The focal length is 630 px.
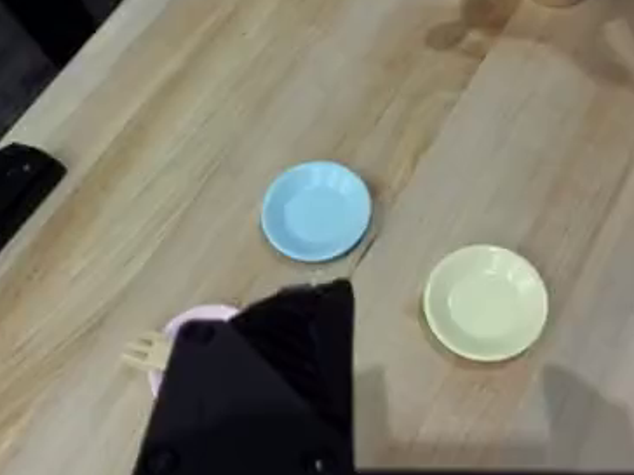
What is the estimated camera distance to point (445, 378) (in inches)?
15.76

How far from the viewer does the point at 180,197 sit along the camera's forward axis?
0.490 meters

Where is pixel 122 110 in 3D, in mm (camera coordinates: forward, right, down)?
(535, -159, -104)

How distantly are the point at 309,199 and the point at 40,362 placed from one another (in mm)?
219

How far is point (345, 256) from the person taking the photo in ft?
1.466

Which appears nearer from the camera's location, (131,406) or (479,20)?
(131,406)

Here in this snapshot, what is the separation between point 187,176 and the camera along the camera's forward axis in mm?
497

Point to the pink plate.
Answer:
[202, 310]

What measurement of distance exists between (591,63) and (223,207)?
0.992 ft

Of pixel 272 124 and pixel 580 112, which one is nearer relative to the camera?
pixel 580 112

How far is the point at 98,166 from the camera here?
1.689ft

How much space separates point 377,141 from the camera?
483mm

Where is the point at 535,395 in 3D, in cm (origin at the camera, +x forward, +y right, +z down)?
(38.6, 13.7, 9.9)

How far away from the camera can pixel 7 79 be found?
1756 mm

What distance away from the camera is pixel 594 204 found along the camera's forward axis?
0.433 m

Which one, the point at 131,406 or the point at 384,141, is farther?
the point at 384,141

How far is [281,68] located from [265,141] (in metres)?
0.070

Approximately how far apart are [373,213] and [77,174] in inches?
9.39
